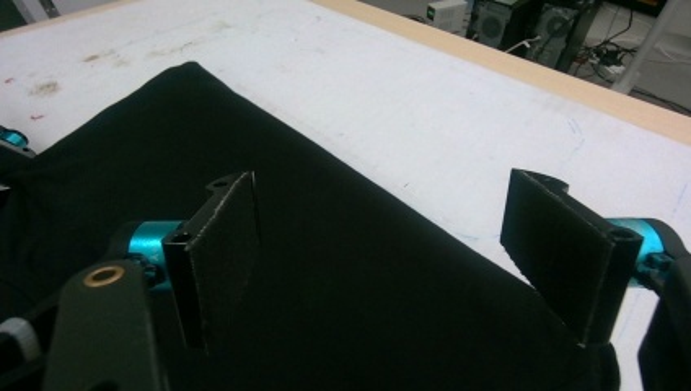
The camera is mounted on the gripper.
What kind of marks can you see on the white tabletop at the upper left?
Brownish stains

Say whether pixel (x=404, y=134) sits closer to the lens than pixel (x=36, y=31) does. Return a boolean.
true

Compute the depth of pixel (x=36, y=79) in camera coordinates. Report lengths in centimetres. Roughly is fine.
38cm

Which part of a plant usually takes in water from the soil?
The roots

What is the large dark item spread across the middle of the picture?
It is a piece of black fabric.

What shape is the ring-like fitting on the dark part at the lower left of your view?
Round

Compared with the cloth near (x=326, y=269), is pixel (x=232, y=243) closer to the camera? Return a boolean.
true

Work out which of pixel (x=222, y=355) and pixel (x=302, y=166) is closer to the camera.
pixel (x=222, y=355)

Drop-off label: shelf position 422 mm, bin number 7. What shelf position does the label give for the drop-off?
The label gives a shelf position of 422 mm.

